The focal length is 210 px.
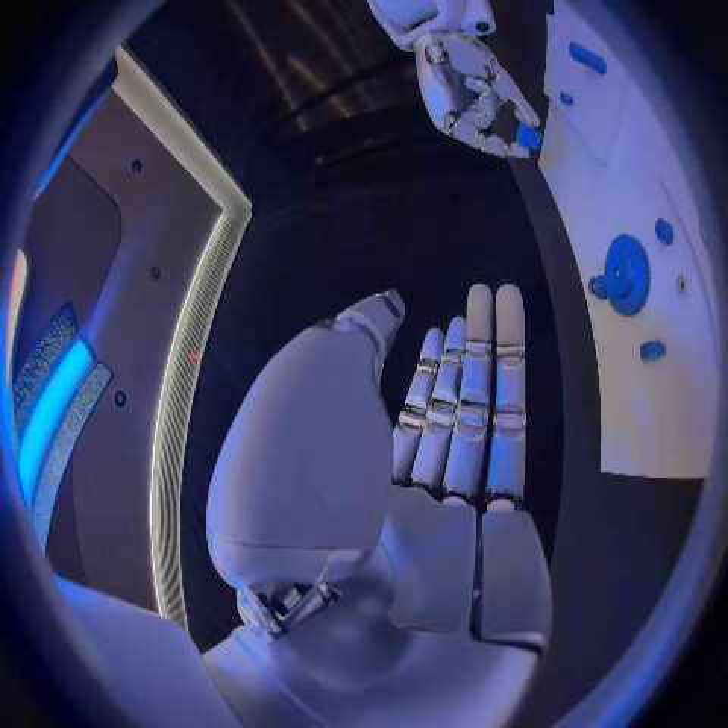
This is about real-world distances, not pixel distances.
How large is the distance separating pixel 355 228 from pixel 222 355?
0.820 metres

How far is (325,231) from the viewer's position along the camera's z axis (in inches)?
34.94

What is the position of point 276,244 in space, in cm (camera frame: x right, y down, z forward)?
(-49.9, -52.9, 99.9)

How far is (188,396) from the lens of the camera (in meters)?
0.865

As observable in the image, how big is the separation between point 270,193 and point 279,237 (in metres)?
0.620

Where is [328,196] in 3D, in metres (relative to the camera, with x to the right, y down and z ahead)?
(-0.215, -0.745, 0.984)

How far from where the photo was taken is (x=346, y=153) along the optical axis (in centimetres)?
110.4

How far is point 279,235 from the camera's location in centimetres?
101.8

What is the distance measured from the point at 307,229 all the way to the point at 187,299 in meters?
0.786

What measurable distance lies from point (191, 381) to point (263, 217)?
972 mm

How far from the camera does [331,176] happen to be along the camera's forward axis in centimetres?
105.5

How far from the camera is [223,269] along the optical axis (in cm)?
108.6

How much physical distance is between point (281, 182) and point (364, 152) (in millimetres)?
694

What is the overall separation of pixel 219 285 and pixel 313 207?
0.704m

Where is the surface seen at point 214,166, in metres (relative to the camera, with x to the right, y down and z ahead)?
(-1.001, -1.041, 0.874)

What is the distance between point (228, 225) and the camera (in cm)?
112.2

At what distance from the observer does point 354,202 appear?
888 millimetres

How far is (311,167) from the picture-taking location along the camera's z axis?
3.897ft
